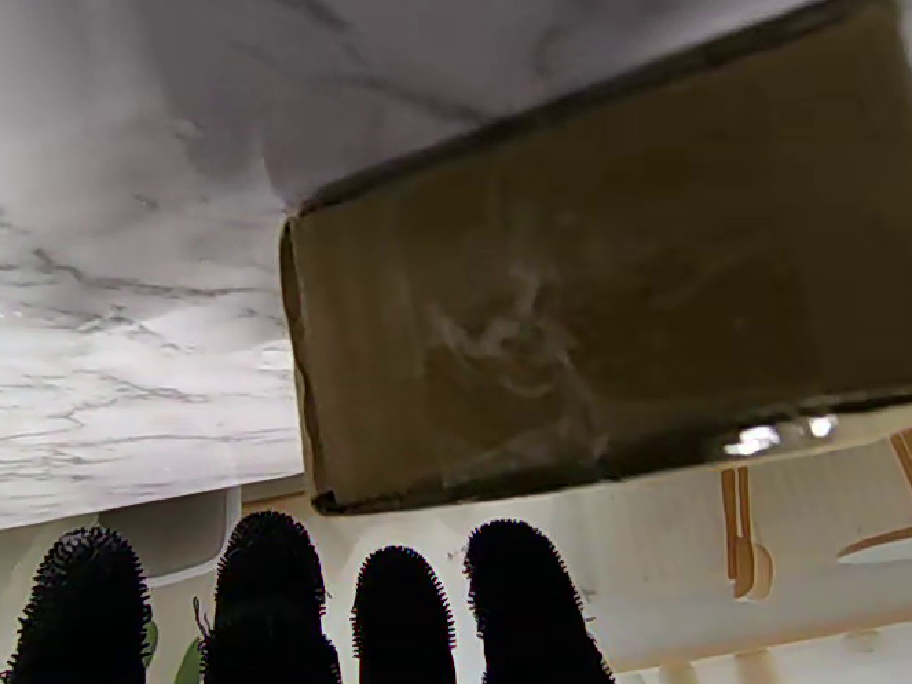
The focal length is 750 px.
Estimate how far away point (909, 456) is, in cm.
63.7
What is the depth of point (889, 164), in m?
0.082
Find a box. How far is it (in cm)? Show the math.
Pixel: (655, 271)
Opposite edges: (560, 100), (669, 468)
Size in the image = sqrt((669 - 560)^2 + (468 - 100)^2) = 384 px
Physical size ≈ 4.8 cm
Depth = focal length * physical size / size in the image = 750 * 4.8 / 384 = 9.4 cm
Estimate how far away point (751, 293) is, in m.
0.087
